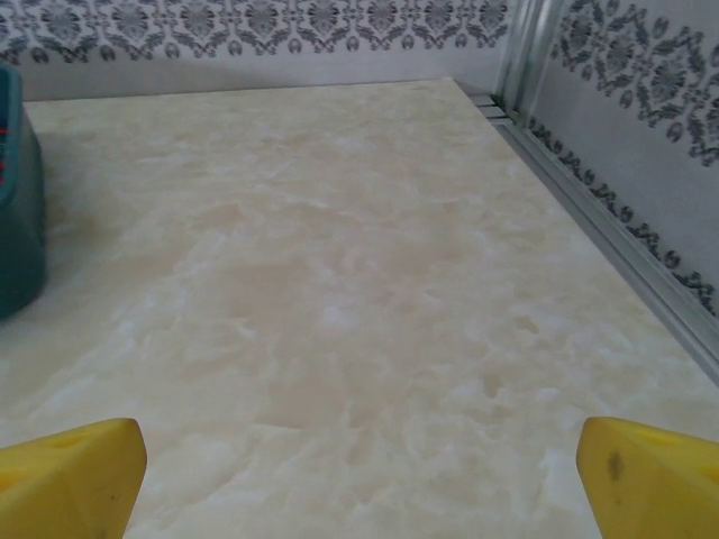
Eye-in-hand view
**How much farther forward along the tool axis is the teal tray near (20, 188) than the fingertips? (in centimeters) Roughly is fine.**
17 centimeters or so.

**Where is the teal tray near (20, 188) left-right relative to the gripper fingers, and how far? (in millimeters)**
Approximately 186 millimeters to the left.

